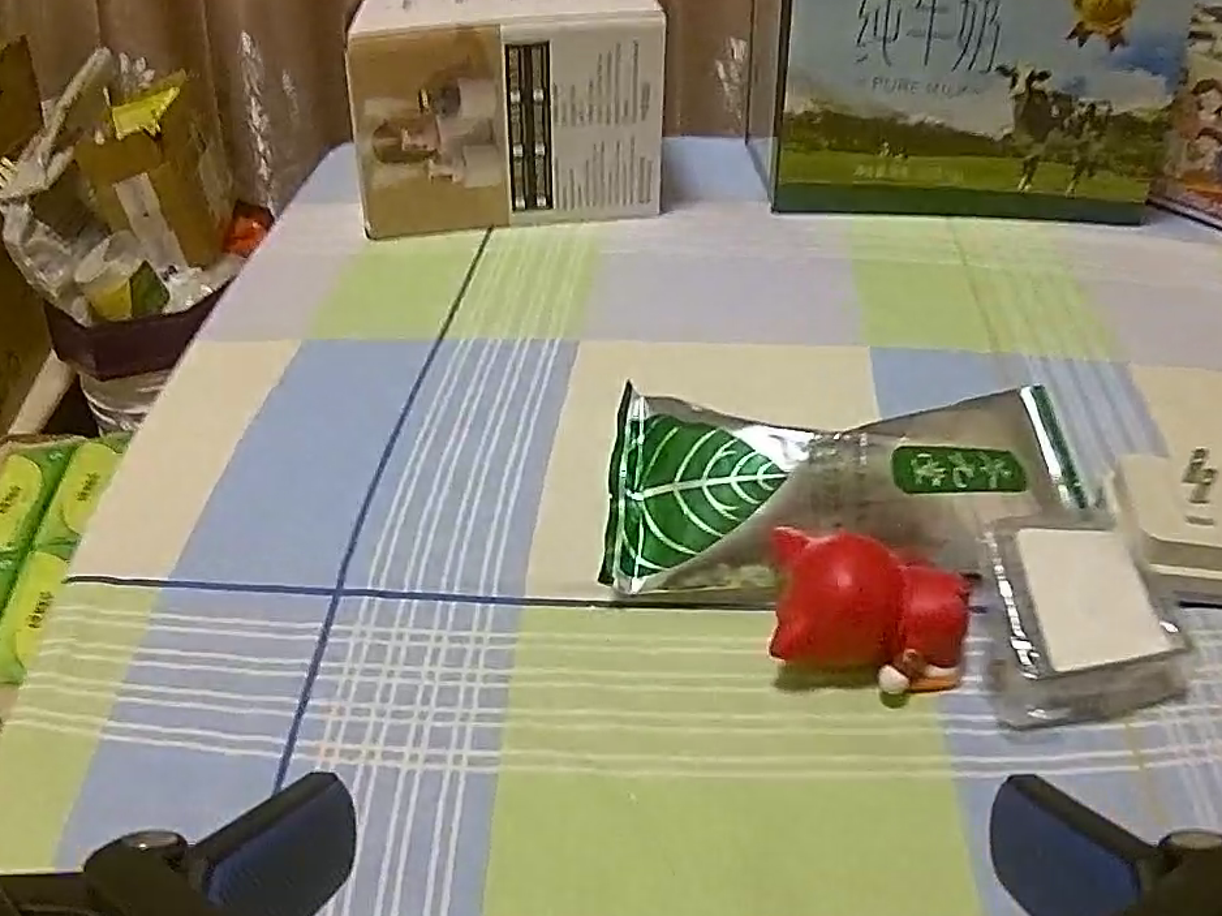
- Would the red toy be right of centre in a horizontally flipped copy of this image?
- no
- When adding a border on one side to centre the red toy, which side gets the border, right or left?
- right
